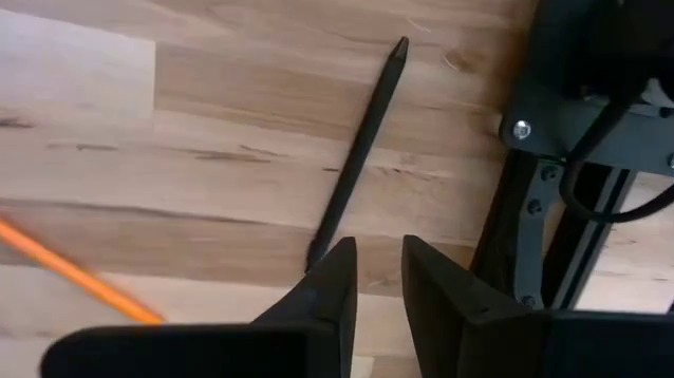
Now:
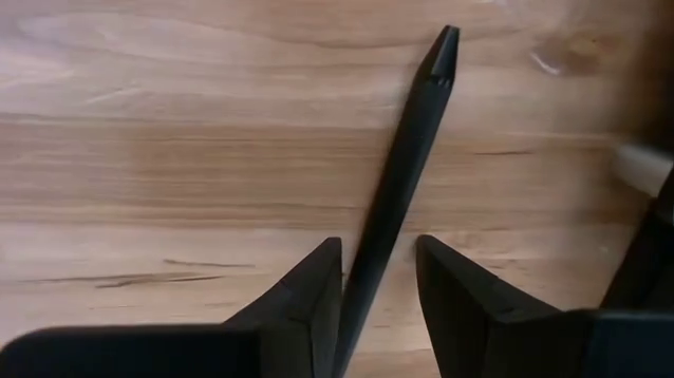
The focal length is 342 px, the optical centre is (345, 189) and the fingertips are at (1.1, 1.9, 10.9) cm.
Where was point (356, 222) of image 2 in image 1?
[349, 137]
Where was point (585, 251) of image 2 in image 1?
[477, 177]
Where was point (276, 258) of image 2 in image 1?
[302, 153]
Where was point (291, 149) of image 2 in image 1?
[322, 88]
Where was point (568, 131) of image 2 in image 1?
[462, 101]
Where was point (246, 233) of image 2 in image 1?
[289, 134]
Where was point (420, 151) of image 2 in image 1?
[385, 102]
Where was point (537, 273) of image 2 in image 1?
[450, 188]
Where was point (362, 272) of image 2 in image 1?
[349, 167]
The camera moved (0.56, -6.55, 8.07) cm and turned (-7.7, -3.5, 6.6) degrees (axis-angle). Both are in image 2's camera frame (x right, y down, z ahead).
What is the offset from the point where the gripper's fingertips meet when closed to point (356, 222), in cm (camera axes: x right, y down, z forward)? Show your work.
In image 1: (349, 137)
Lens distortion: small
Corrected for the turn = (349, 137) rotated by (7.7, 3.5, -6.6) degrees = (361, 87)
Parallax in y = 87 − 222 = -135 px
Pixels from centre = 87 − 189 = -102 px
Depth = (focal length × move down − pixels from centre × move ahead) / parallax = (342 × (-6.55) − (-102) × 8.07) / (-135) = (-2240.1 − (-823.14)) / (-135) = -1416.96 / (-135) = 10.5 cm
Right of the camera = (x − centre x) × depth / focal length = (356 − 345) × 10.5 / 342 = 0.3 cm
Down from the camera = (y − centre y) × depth / focal length = (222 − 189) × 10.5 / 342 = 1.0 cm
From the fingertips = (right, down, depth) − fingertips = (0.3, 1.0, 10.5) − (1.1, 1.9, 10.9) = (-0.8, -0.9, -0.4) cm
Is that point where the fingertips would close? yes
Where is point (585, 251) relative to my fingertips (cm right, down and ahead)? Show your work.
In image 1: (477, 177)
Lens distortion: small
Corrected for the turn = (477, 177) rotated by (7.7, 3.5, -6.6) degrees = (499, 113)
Parallax in y = 113 − 251 = -138 px
Pixels from centre = 113 − 189 = -76 px
Depth = (focal length × move down − pixels from centre × move ahead) / parallax = (342 × (-6.55) − (-76) × 8.07) / (-138) = (-2240.1 − (-613.32)) / (-138) = -1626.78 / (-138) = 11.8 cm
Right of the camera = (x − centre x) × depth / focal length = (585 − 345) × 11.8 / 342 = 8.3 cm
Down from the camera = (y − centre y) × depth / focal length = (251 − 189) × 11.8 / 342 = 2.1 cm
From the fingertips = (right, down, depth) − fingertips = (8.3, 2.1, 11.8) − (1.1, 1.9, 10.9) = (7.2, 0.2, 0.9) cm
Is that point where the fingertips would close? no
